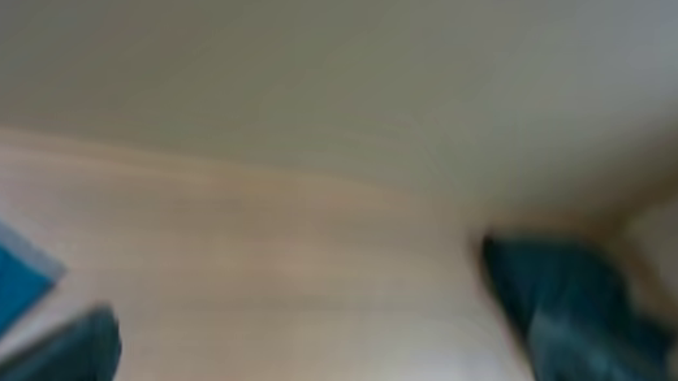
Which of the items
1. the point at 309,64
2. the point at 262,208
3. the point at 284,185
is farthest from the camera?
the point at 284,185

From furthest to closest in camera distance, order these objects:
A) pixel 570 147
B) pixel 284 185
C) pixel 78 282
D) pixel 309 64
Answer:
pixel 570 147 > pixel 284 185 > pixel 309 64 > pixel 78 282

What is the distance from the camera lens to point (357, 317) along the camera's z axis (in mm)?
536

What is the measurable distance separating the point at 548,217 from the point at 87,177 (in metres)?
0.826

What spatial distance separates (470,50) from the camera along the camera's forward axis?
0.521m

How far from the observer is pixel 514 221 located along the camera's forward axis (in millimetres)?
814

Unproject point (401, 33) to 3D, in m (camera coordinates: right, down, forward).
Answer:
(0.072, -0.183, 0.486)

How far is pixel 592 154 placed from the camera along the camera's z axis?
727 millimetres

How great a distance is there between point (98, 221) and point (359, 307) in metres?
0.334

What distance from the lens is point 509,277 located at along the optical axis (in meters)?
0.645

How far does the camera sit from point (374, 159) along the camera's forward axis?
649 mm

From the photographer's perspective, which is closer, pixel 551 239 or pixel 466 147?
pixel 466 147

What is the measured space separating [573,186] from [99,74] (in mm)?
793

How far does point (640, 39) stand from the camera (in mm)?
548

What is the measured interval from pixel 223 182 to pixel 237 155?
44 mm

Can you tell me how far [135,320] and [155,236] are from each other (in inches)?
4.24

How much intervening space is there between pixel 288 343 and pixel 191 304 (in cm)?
11.6

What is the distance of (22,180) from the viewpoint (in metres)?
0.481

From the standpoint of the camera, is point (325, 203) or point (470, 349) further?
point (325, 203)

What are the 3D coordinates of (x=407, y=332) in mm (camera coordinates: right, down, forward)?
(89, 183, 553)

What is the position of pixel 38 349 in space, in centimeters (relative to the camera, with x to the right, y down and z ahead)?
(-5.1, 2.7, 7.1)

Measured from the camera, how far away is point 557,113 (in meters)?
0.636

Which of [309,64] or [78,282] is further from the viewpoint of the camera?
[309,64]
